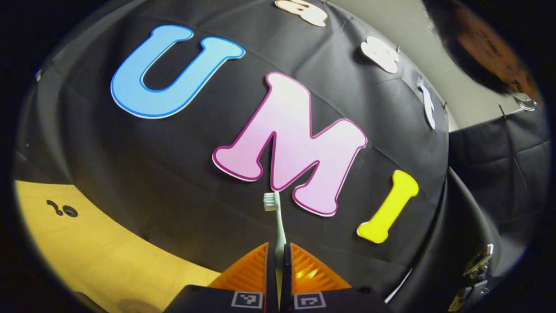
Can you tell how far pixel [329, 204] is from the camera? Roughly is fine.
17 inches.
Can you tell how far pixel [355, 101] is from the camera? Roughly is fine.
20 inches.
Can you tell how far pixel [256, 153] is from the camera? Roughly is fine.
15 inches.
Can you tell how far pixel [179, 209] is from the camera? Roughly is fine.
14 inches.
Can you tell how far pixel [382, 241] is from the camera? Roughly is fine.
20 inches.
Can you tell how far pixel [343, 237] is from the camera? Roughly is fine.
18 inches.
